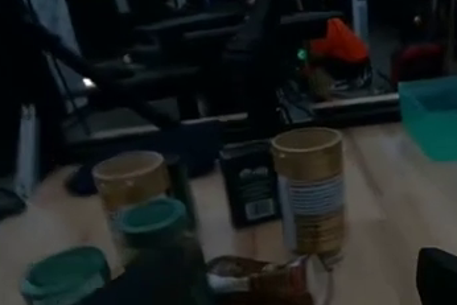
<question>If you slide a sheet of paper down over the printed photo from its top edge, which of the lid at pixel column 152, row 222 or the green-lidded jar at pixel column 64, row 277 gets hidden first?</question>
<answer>the lid</answer>
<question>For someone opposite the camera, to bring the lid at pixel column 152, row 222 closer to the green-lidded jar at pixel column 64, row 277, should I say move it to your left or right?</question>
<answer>right</answer>
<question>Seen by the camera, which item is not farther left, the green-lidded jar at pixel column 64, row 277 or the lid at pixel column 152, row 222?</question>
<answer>the lid</answer>
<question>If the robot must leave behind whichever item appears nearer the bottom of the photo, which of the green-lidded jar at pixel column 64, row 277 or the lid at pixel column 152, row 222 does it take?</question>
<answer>the lid</answer>
